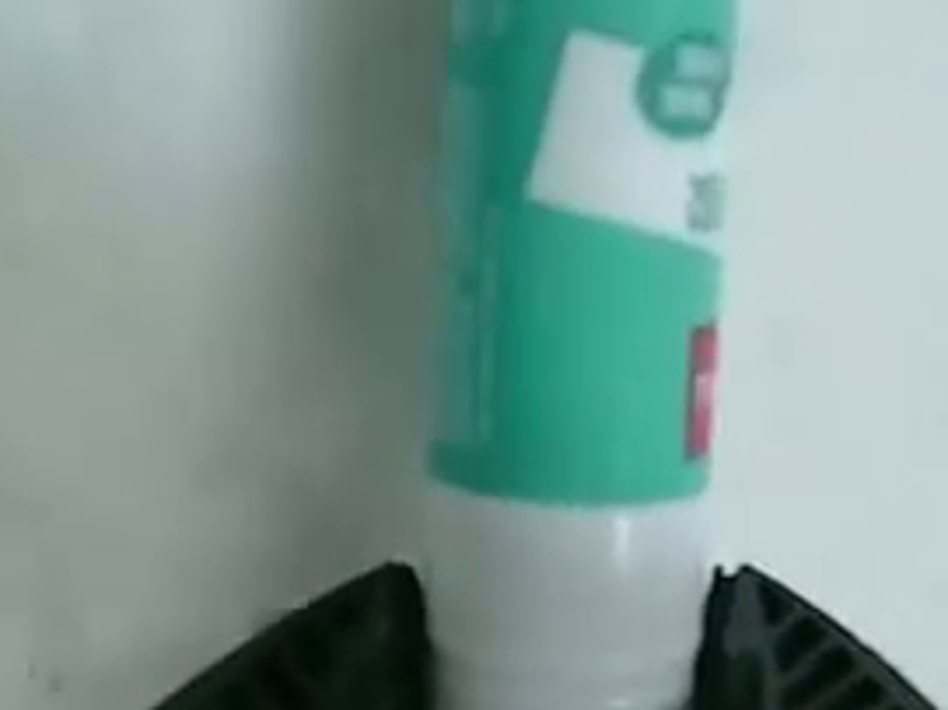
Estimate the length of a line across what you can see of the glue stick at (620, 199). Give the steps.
Real size ≈ 2.4 cm
Opposite edges: (440, 189), (723, 206)
Apparent size = √((723 - 440)² + (206 - 189)²) = 284 px
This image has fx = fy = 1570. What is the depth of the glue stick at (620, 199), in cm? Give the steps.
Distance from the camera = focal length × real size / apparent size = 1570 × 2.4 / 284 = 13.3 cm
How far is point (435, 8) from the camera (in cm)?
15.6
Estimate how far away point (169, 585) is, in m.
0.16
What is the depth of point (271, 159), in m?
0.15
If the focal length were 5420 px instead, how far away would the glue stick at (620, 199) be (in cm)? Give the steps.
Distance from the camera = focal length × real size / apparent size = 5420 × 2.4 / 284 = 45.8 cm
